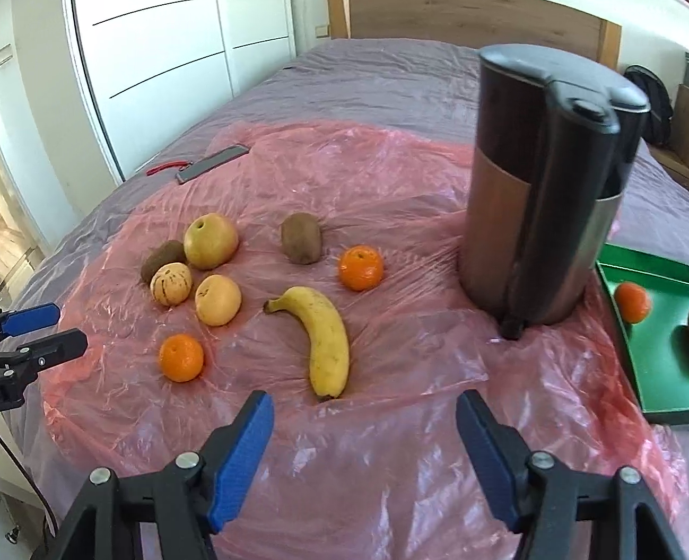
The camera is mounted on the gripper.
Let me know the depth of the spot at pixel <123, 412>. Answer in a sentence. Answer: The range from the camera to the spot at pixel <123, 412> is 23.4 cm.
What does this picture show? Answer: It shows robot grippers in front of assorted fruit and a tall jug set out on a plastic-covered bed.
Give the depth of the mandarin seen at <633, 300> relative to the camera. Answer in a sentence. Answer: From the look of it, the mandarin seen at <633, 300> is 22.8 cm from the camera.
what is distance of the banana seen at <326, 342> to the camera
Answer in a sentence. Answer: Measured from the camera, the banana seen at <326, 342> is 26.2 cm away.
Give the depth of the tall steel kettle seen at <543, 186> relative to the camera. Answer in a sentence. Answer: The distance between the lens and the tall steel kettle seen at <543, 186> is 13.5 cm.
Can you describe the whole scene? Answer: Several pieces of fruit, including a banana, kiwis and small orange citrus fruits, are spread on a pink plastic sheet over a bed. A tall dark and metallic jug stands to the right, next to a green tray with an orange fruit in it. Black and blue gripper parts reach in from the bottom and left edges.
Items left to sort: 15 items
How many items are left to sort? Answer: 15 items
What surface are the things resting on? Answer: They are on a thin pink plastic sheet laid over a bed with a grey cover.
